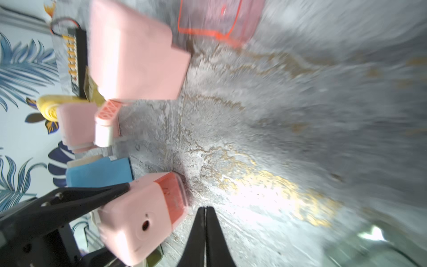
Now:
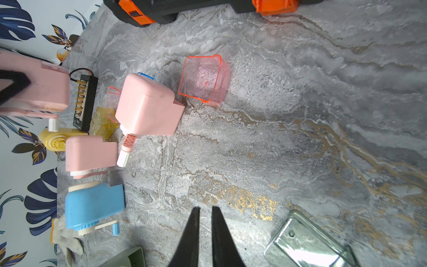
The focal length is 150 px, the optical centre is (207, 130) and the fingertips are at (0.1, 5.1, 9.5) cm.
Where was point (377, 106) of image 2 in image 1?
out of view
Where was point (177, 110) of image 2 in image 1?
[179, 61]
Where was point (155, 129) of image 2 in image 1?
[148, 91]
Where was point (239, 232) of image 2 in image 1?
[271, 231]
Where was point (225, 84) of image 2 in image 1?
[257, 5]
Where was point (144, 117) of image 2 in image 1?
[125, 71]
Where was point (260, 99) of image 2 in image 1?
[327, 24]
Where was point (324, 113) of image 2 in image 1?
out of view
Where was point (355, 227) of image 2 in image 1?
out of view
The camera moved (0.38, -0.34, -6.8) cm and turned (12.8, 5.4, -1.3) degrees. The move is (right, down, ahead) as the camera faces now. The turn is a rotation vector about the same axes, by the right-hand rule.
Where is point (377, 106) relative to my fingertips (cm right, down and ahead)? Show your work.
Match in image 1: out of view, so can't triangulate
Estimated depth ≈ 12.8 cm
Right of the camera = (x - centre x) × depth / focal length = (377 - 207) × 12.8 / 150 = 14.5 cm
Down from the camera = (y - centre y) × depth / focal length = (106 - 130) × 12.8 / 150 = -2.0 cm
From the fingertips = (right, down, depth) - fingertips = (14.5, -2.0, 12.8) - (0.1, 5.1, 9.5) = (14.4, -7.1, 3.3) cm
If I closed now, would that point be between the fingertips? no
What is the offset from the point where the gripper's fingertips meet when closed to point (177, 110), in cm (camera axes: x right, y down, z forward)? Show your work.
Match in image 1: (179, 61)
Lens distortion: small, but non-square pixels can throw off triangulation
Estimated depth ≈ 22.6 cm
Right of the camera ≈ -4.5 cm
Down from the camera ≈ -2.8 cm
From the fingertips = (right, down, depth) - fingertips = (-4.5, -2.8, 22.6) - (0.1, 5.1, 9.5) = (-4.6, -7.9, 13.1) cm
If I closed now, would that point be between the fingertips? no
